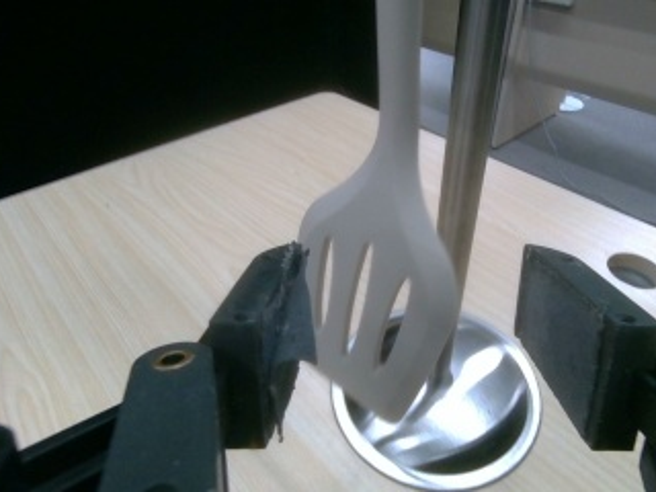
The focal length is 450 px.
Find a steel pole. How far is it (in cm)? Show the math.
Pixel: (470, 134)
Edges: (445, 145), (486, 150)
Size in pixels = √((486 - 445)² + (150 - 145)²) = 41 px
Real size ≈ 1.8 cm
Distance from the camera = focal length · real size / size in pixels = 450 · 1.8 / 41 = 19.8 cm
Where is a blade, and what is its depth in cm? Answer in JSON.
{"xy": [382, 298], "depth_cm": 17.7}
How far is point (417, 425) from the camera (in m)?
0.294
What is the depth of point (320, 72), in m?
0.967
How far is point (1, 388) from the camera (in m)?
0.315
